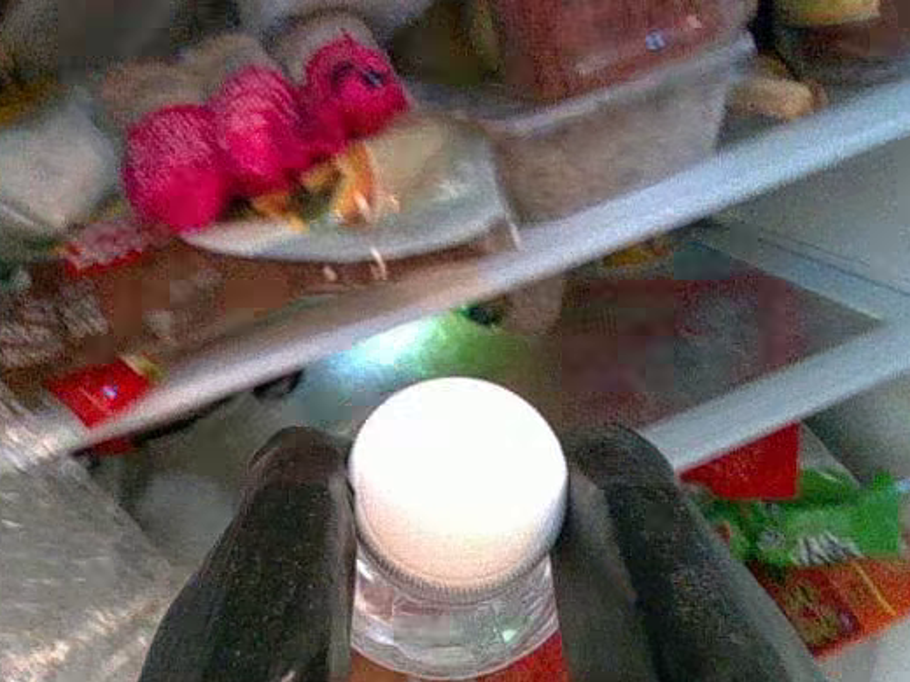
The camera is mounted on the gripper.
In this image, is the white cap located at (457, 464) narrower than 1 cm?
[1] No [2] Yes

1

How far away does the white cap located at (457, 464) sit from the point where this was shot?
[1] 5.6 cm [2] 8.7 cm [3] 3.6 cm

2

